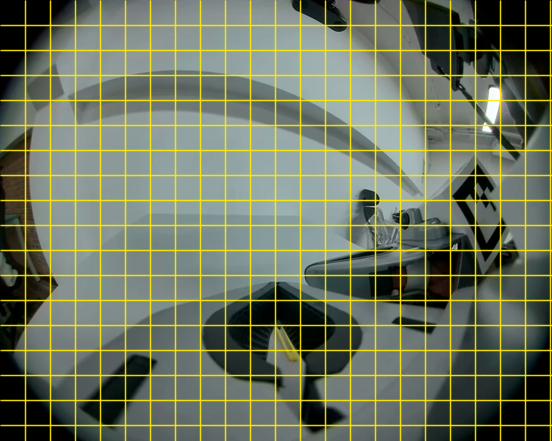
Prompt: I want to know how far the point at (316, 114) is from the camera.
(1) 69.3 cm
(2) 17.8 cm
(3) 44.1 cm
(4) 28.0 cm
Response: (1)

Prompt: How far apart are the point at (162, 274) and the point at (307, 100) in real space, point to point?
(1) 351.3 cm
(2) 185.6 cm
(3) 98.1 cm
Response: (3)

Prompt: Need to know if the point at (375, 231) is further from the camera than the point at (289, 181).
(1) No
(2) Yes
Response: (2)

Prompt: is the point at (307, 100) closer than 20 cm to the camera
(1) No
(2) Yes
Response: (1)

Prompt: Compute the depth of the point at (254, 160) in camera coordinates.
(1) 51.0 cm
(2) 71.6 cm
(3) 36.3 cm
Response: (2)

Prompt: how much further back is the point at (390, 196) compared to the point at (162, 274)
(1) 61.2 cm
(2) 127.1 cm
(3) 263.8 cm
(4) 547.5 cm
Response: (2)

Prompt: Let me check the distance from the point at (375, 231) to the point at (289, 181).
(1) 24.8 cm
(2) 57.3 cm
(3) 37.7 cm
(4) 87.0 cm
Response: (4)

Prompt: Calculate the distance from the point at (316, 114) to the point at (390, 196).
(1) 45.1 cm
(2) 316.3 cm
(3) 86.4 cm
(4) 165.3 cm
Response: (4)

